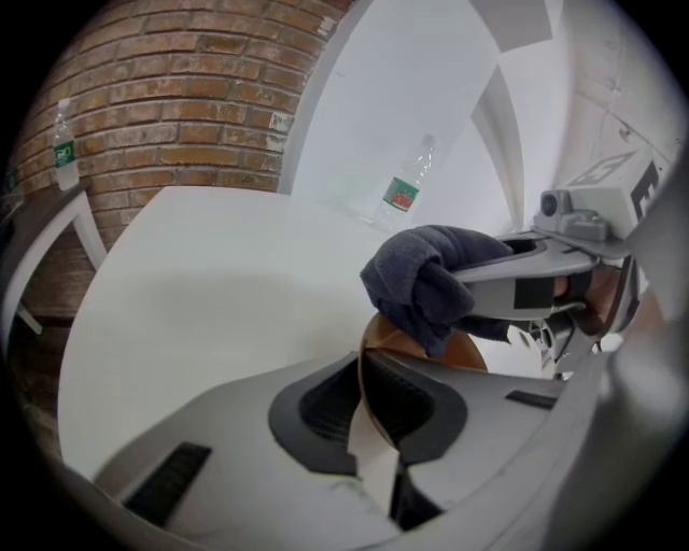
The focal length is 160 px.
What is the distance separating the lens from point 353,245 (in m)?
0.264

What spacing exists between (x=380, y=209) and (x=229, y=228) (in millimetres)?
289

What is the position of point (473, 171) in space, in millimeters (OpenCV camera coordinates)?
(763, -640, 786)

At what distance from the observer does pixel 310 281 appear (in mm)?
172

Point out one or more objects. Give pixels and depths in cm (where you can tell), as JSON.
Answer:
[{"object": "white table", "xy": [216, 292], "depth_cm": 11.5}, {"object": "brown bowl", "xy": [408, 348]}]

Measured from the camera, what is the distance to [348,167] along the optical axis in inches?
12.49

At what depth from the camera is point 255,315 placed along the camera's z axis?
0.120 m

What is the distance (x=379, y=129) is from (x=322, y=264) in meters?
0.321

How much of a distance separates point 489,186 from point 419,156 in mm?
1277

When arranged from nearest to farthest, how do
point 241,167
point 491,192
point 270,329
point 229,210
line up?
point 270,329 → point 229,210 → point 241,167 → point 491,192

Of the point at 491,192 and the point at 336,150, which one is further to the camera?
the point at 491,192

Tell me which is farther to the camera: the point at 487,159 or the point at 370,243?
the point at 487,159

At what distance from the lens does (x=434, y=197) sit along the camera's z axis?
812 millimetres

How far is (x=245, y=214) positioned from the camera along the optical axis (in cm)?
20.4

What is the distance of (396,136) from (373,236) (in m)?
0.251

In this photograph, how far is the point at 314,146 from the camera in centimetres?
26.1

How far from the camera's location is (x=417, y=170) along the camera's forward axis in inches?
11.25

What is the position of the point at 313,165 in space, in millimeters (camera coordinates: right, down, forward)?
(-80, -216, 286)
